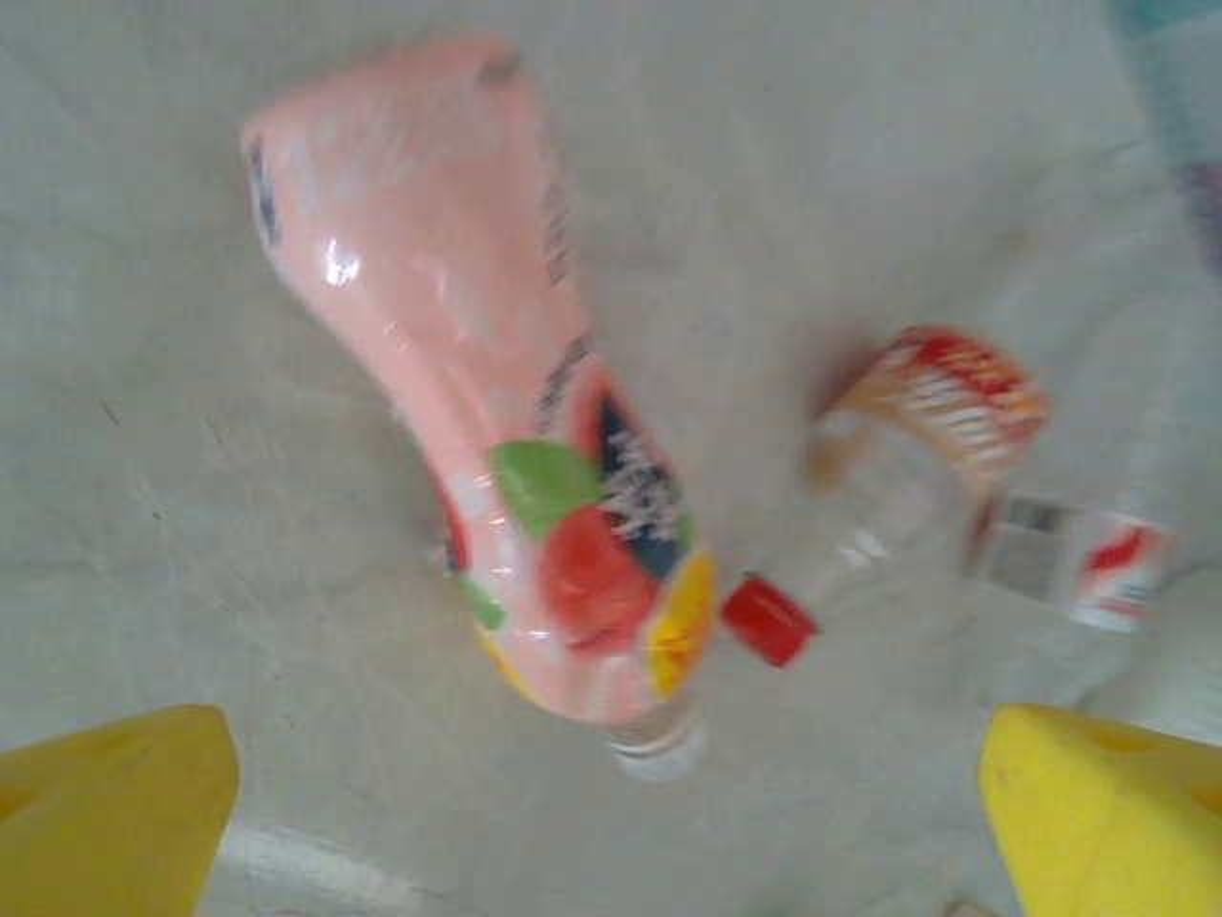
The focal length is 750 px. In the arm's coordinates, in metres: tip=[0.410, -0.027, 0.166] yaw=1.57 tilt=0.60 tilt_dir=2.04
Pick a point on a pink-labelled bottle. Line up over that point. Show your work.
Pink-labelled bottle: pixel (413, 220)
Where the gripper would land: (342, 506)
Gap right in the image ≈ 0.005 m
Gap up in the image ≈ 0.071 m
Image right, in the arm's axes = (cos(yaw), sin(yaw)) = (cos(1.57), sin(1.57)) = (0.001, 1.000)
Image up, in the arm's axes = (-sin(yaw), cos(yaw)) = (-1.000, 0.001)
Move = gap right * image right + gap up * image up = 0.005 * (0.001, 1.000) + 0.071 * (-1.000, 0.001) = (-0.071, 0.005) m
Goal = tip + move = (0.410, -0.027) + (-0.071, 0.005) = (0.339, -0.022) m
Length of the move = sqrt((-0.071)^2 + 0.005^2) = 0.071 m
Lined up already (within 0.02 m)? 0.071 >= 0.02, so no
